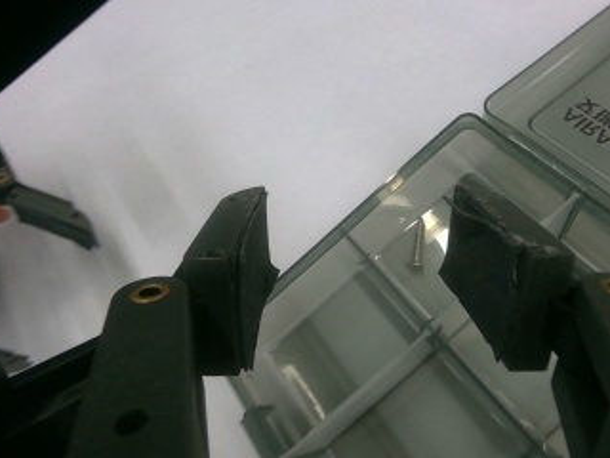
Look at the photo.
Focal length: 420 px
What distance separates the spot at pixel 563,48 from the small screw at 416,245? About 10.8 centimeters.
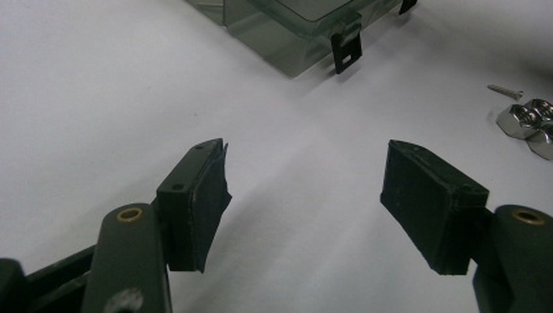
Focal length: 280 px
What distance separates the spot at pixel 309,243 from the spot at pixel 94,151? About 10.9 centimeters.
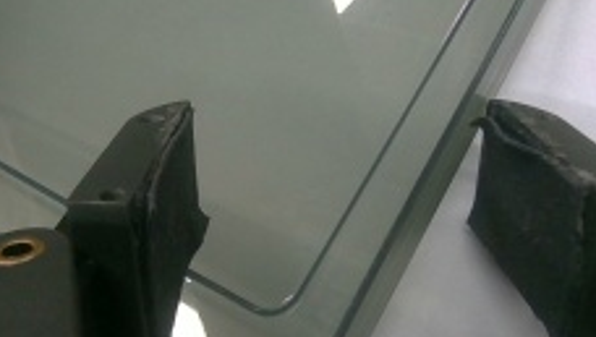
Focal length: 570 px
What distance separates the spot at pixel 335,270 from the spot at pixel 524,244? About 4.1 centimeters.
